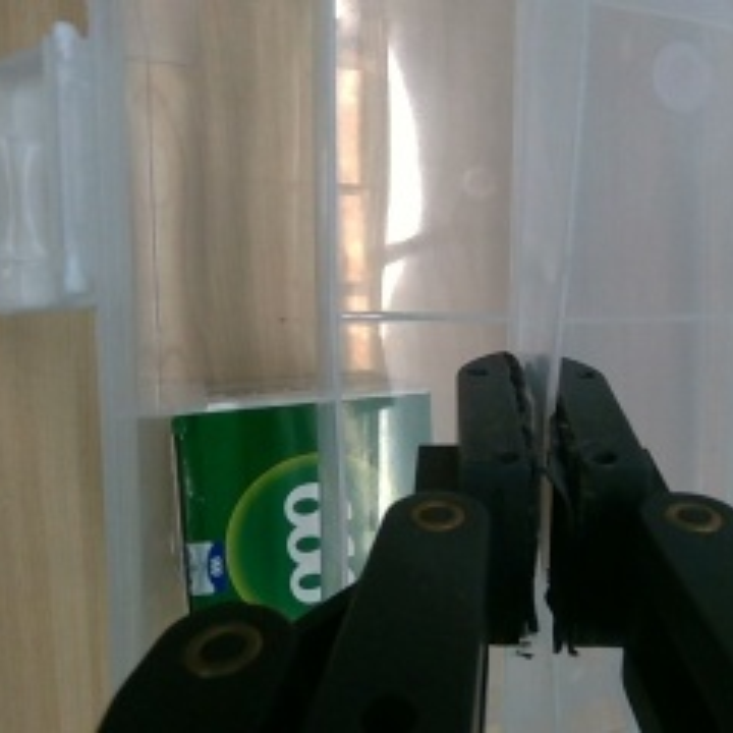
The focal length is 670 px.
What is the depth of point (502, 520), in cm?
8.2
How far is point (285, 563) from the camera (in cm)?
18.0
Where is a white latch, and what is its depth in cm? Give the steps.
Position in the image: (10, 93)
Edge pixels: (35, 50), (35, 309)
Size in the image = 309 - 50 = 259 px
Real size: about 6.5 cm
Distance from the camera = focal length * real size / size in the image = 670 * 6.5 / 259 = 16.8 cm
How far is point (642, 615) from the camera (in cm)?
7.3
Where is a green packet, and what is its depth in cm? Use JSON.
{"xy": [248, 447], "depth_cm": 17.6}
